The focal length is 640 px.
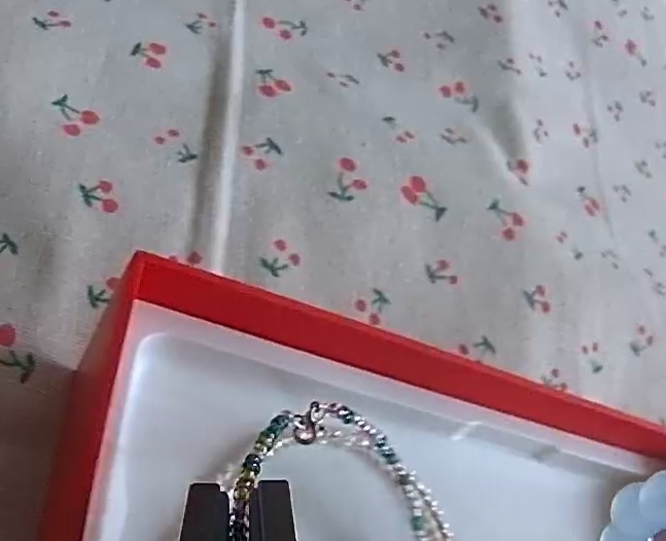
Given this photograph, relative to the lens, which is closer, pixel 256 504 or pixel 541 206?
pixel 256 504

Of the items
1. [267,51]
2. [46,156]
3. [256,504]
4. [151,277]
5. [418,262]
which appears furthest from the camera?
[267,51]

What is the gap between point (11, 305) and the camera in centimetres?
18.1

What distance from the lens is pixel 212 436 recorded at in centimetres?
15.5

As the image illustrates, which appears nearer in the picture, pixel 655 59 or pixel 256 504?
pixel 256 504

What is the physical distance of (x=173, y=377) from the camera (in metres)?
0.154

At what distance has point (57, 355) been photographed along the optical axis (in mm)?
182

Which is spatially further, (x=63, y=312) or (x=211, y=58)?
(x=211, y=58)

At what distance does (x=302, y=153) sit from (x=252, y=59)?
0.047 meters

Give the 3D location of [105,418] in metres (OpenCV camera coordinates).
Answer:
(-0.040, 0.026, 0.127)

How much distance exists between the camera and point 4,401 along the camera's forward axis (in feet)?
0.553

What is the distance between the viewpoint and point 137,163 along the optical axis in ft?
0.731

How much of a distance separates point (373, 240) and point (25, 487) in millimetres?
137

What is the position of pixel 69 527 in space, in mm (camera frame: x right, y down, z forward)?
(-47, 47, 125)

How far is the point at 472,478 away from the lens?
0.601 feet

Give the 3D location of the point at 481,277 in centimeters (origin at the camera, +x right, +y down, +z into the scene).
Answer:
(5.3, 0.2, 26.5)

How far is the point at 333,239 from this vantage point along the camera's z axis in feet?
0.798

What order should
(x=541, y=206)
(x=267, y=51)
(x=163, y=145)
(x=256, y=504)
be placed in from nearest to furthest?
(x=256, y=504)
(x=163, y=145)
(x=267, y=51)
(x=541, y=206)

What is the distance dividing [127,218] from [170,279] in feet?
0.222

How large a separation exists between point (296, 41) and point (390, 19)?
53mm

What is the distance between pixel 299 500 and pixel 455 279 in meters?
0.123

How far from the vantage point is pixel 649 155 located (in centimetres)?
38.3

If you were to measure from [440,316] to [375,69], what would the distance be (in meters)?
0.113
